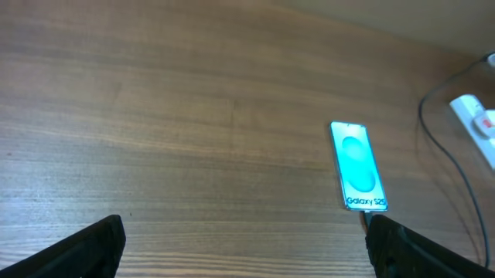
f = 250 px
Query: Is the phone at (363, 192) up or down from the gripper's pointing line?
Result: down
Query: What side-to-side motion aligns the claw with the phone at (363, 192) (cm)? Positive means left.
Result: -17.0
